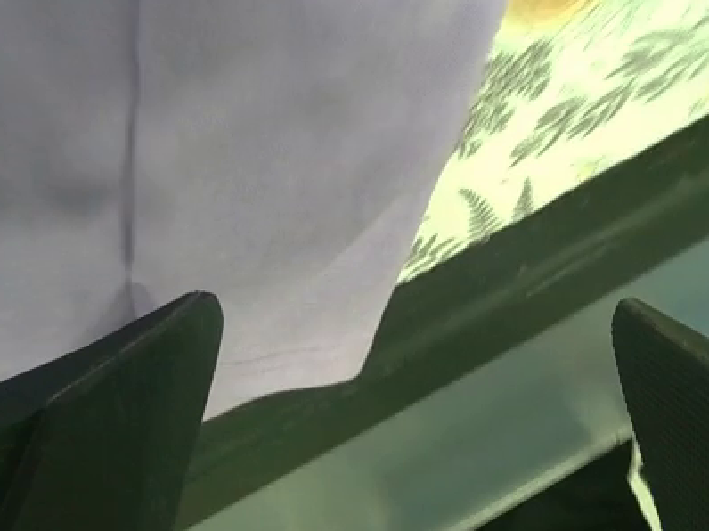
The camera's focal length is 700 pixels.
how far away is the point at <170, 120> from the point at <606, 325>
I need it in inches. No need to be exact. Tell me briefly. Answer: Estimated: 13 inches.
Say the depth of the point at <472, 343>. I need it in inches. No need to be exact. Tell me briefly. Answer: Maybe 13 inches.
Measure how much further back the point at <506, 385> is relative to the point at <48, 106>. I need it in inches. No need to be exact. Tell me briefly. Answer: I'd say 11 inches.
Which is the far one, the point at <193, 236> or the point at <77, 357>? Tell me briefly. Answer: the point at <193, 236>
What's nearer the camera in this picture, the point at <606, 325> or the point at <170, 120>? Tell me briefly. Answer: The point at <170, 120> is nearer.
